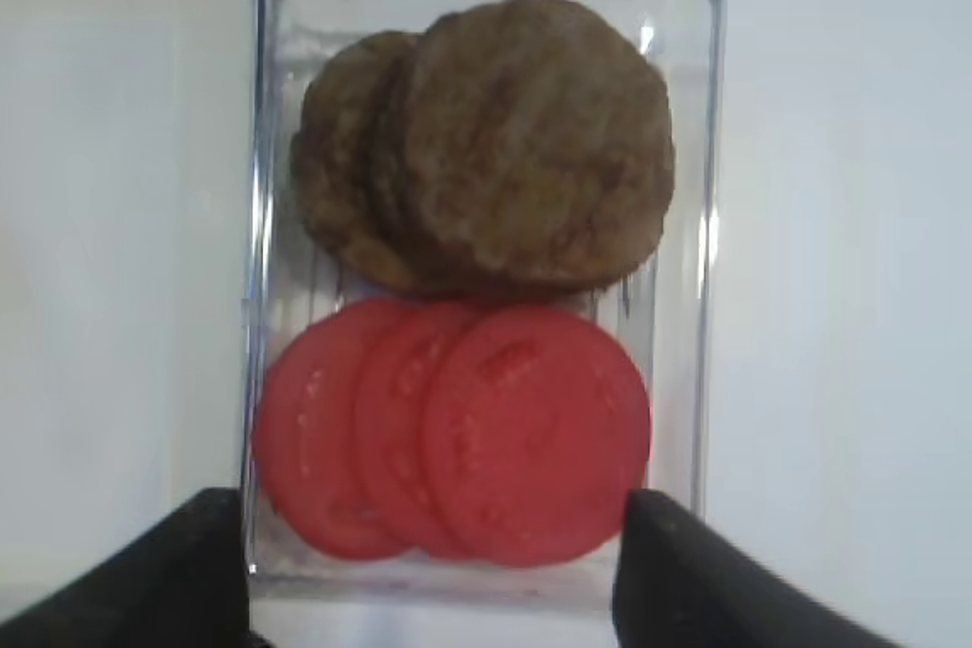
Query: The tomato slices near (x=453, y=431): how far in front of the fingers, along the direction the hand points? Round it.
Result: Approx. 12cm.
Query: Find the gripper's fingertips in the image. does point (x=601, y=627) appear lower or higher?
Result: Lower.
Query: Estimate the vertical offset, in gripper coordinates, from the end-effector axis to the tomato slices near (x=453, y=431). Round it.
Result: 4cm down.
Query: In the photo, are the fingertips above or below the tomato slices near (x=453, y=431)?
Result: Below.
